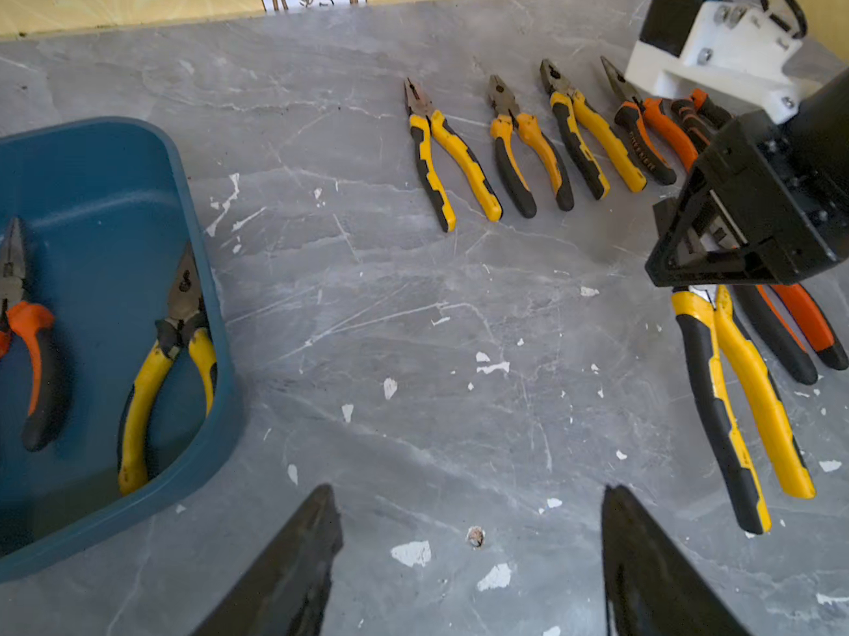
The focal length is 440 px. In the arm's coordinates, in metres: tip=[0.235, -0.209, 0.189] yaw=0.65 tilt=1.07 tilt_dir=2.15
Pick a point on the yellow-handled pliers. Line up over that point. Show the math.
Yellow-handled pliers: pixel (184, 327)
Going straight down, the gripper lands at: (422, 549)
Gap right in the picture ≈ -0.155 m
Gap up in the picture ≈ 0.109 m
Picture right, in the arm's axes = (cos(yaw), sin(yaw)) = (cos(0.65), sin(0.65)) = (0.796, 0.605)
Picture up, in the arm's axes = (-sin(yaw), cos(yaw)) = (-0.605, 0.796)
Move = gap right × picture right + gap up × picture up = -0.155 × (0.796, 0.605) + 0.109 × (-0.605, 0.796) = (-0.189, -0.007) m
New position = tip + move = (0.235, -0.209) + (-0.189, -0.007) = (0.046, -0.216) m
Length of the move = √((-0.189)² + (-0.007)²) = 0.189 m
Already lined up (within 0.02 m)? 0.189 ≥ 0.02, so no
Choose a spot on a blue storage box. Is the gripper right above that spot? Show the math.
Blue storage box: pixel (54, 170)
Going straight down, the gripper lands at: (422, 549)
Gap right in the picture ≈ -0.261 m
Gap up in the picture ≈ 0.201 m
Picture right, in the arm's axes = (cos(yaw), sin(yaw)) = (cos(0.65), sin(0.65)) = (0.796, 0.605)
Picture up, in the arm's axes = (-sin(yaw), cos(yaw)) = (-0.605, 0.796)
Move = gap right × picture right + gap up × picture up = -0.261 × (0.796, 0.605) + 0.201 × (-0.605, 0.796) = (-0.329, 0.002) m
New position = tip + move = (0.235, -0.209) + (-0.329, 0.002) = (-0.094, -0.207) m
Length of the move = √((-0.329)² + 0.002²) = 0.329 m
Lined up (within 0.02 m)? 0.329 ≥ 0.02, so no
